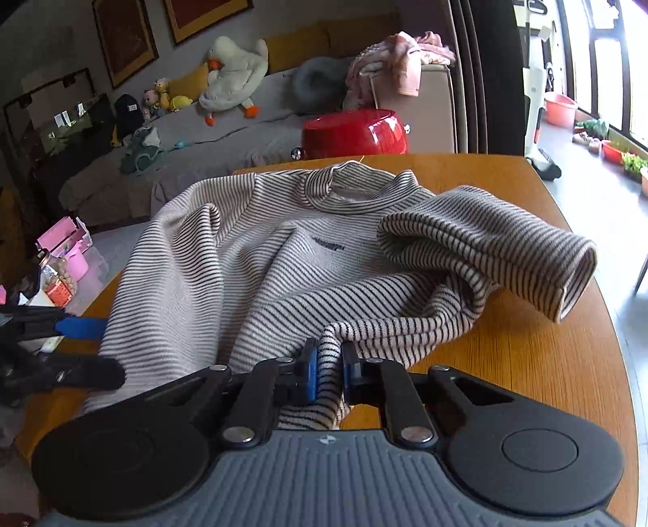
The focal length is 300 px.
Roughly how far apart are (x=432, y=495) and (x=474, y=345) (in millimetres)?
171

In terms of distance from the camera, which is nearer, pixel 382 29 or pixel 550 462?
pixel 550 462

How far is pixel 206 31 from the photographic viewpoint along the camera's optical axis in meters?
1.316

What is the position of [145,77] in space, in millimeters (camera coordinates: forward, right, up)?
(1553, -1329, 1439)

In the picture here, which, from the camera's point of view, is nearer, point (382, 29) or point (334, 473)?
point (334, 473)

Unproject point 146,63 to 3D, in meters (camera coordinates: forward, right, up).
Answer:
(1.478, -1.311, 1.529)

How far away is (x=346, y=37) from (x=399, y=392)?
1759mm

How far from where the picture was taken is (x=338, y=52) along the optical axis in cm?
131.3

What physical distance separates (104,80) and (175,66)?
83.9cm

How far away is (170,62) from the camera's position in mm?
1468

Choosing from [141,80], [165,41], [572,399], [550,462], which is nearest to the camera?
[550,462]

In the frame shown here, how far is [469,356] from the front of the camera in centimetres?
18.3

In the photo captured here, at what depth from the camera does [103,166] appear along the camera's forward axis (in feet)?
5.797

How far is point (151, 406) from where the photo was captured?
6.0 centimetres

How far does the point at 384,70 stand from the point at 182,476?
964 mm

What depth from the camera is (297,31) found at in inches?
50.03

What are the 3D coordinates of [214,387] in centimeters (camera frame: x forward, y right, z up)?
(7.5, -3.1, -3.1)

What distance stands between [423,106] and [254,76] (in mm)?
1081

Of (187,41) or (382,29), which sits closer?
(382,29)

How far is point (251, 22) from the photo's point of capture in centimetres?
126.2

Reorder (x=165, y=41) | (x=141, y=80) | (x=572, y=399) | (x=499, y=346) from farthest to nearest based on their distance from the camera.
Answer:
(x=141, y=80) → (x=165, y=41) → (x=499, y=346) → (x=572, y=399)

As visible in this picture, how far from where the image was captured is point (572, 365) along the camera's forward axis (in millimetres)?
148

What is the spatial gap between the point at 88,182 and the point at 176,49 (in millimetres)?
1228
